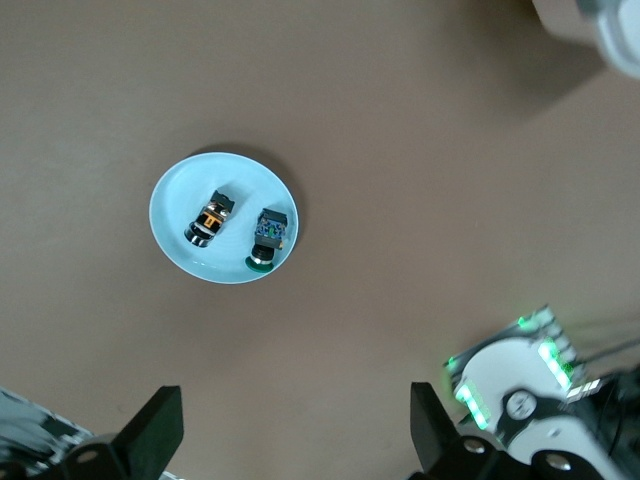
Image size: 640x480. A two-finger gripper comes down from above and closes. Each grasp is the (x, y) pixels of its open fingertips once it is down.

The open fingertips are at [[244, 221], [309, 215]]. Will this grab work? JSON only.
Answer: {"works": true}

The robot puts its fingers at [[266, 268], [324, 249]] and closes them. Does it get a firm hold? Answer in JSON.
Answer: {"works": false, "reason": "finger_hits_object"}

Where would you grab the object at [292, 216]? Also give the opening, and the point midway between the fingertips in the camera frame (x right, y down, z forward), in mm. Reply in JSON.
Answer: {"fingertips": [[247, 227], [299, 245]], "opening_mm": 74, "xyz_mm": [-66, -10, 522]}

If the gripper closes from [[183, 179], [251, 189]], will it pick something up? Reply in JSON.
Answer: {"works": false, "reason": "slips"}

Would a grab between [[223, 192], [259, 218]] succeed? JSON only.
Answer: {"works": false, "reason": "finger_hits_object"}

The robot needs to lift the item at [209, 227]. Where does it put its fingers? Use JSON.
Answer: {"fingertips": [[193, 205], [228, 227]]}

